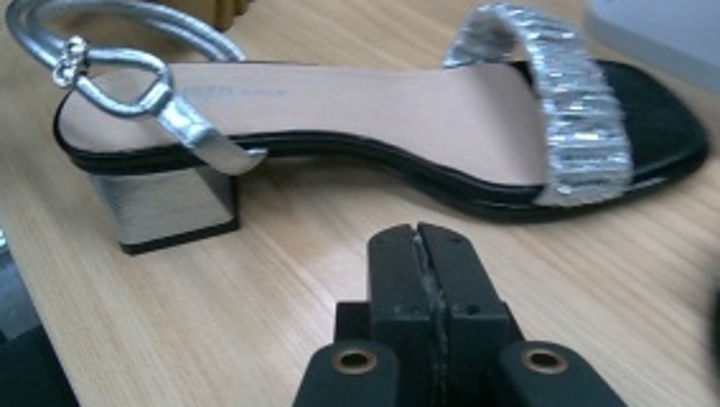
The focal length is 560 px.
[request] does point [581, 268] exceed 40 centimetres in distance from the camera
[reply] no
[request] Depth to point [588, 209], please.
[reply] 21.3 centimetres
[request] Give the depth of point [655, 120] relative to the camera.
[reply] 21.5 centimetres
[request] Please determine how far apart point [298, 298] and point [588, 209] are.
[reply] 11.6 centimetres
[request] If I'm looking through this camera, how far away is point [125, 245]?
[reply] 21.6 centimetres
